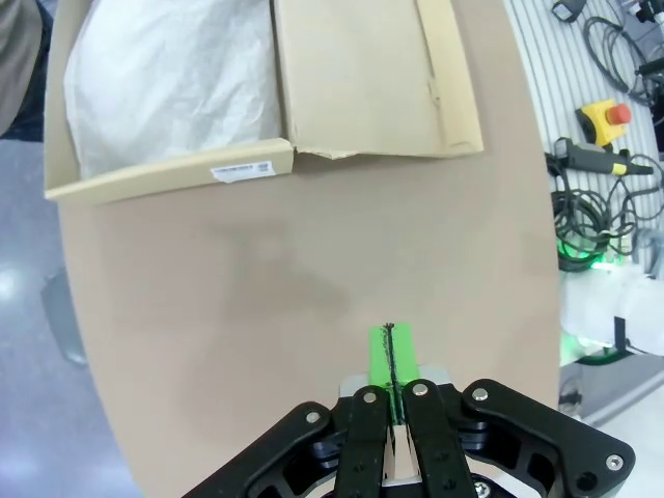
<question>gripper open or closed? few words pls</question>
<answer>Closed, fingertips together</answer>
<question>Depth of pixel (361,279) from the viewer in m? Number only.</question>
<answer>0.389</answer>
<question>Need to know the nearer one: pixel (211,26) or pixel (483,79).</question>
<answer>pixel (211,26)</answer>
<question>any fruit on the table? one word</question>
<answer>No</answer>
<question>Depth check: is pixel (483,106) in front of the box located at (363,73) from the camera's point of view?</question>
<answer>nope</answer>
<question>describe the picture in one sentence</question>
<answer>A black gripper with green fingertips is over a tan table with an open cardboard box holding white wrapping, and cables and a yellow box with a red button sit off to the right.</answer>
